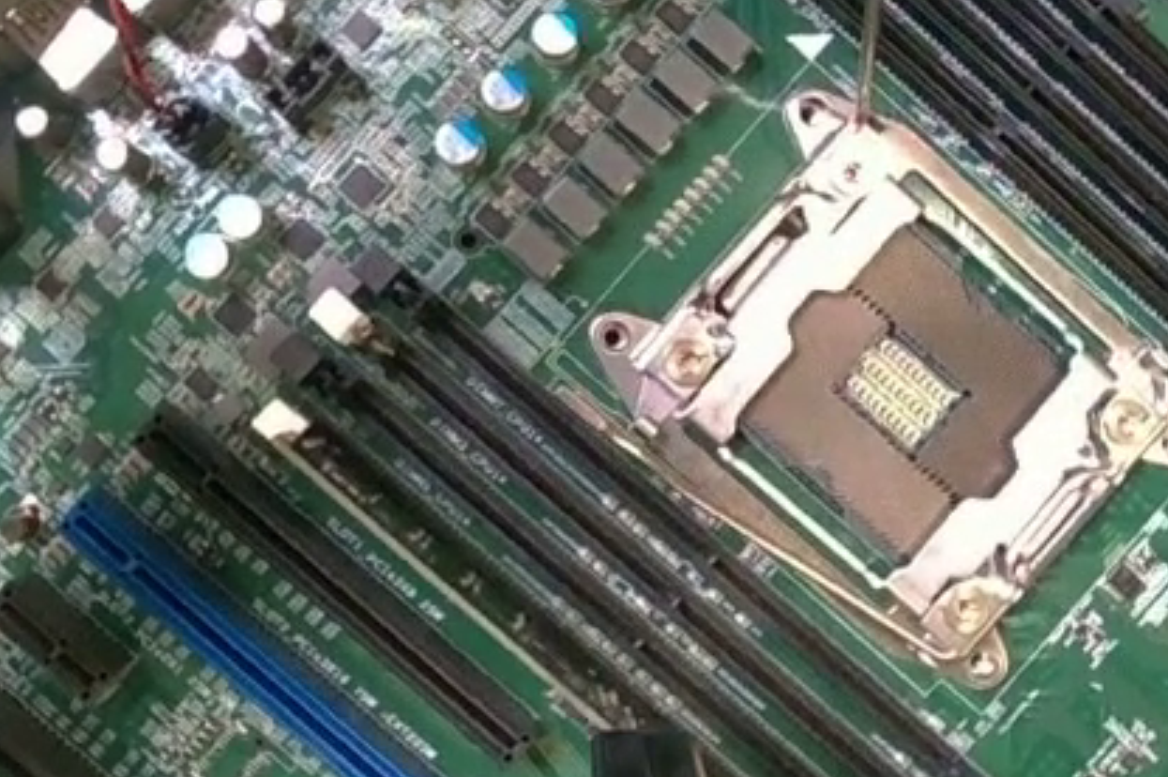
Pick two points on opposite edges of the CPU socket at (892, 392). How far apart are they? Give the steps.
Physical size: about 8.3 cm
Edge pixels: (731, 252), (1065, 542)
Apparent size = sqrt((1065 - 731)^2 + (542 - 252)^2) = 442 px
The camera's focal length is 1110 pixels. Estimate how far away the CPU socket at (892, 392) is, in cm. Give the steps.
Depth = focal length * physical size / apparent size = 1110 * 8.3 / 442 = 20.8 cm
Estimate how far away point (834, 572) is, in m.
0.209
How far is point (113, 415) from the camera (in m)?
0.206
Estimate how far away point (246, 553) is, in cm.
20.7
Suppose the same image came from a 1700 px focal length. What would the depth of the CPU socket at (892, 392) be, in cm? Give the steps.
Depth = focal length * physical size / apparent size = 1700 * 8.3 / 442 = 31.9 cm
